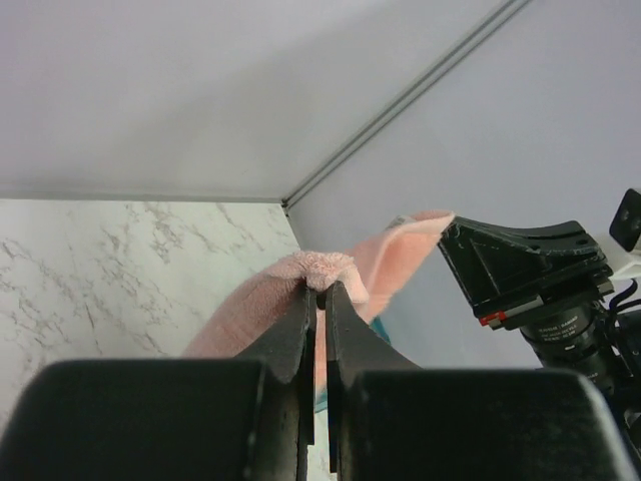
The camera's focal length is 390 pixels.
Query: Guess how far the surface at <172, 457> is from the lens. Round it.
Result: Close to 0.03m.
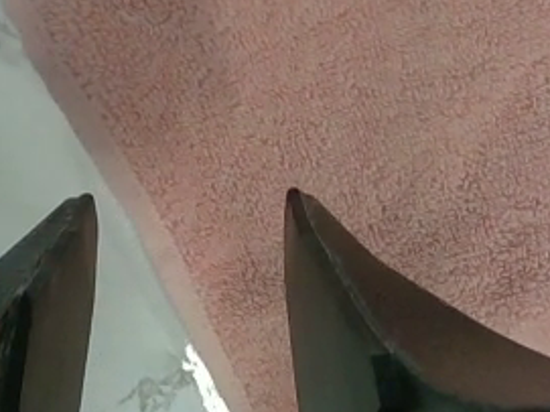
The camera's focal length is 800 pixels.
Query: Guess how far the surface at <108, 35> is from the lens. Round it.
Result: Close to 0.15m.
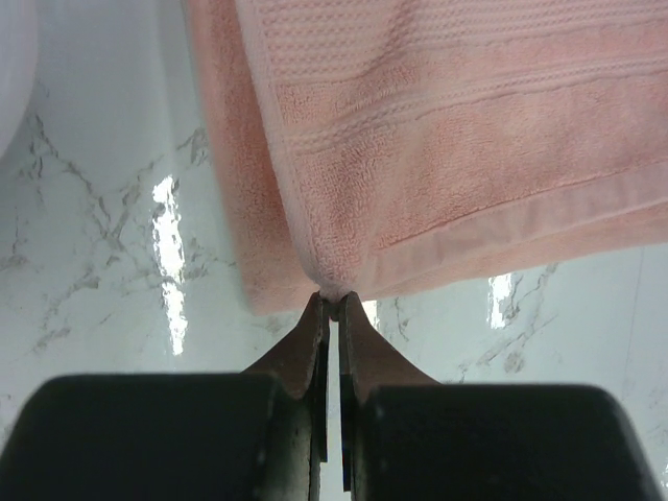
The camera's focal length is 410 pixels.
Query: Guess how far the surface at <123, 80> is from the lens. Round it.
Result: Close to 0.15m.
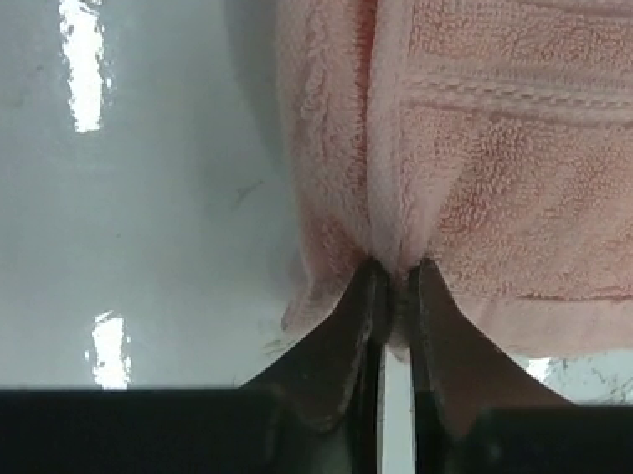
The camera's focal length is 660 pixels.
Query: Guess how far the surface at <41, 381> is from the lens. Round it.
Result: Close to 0.16m.
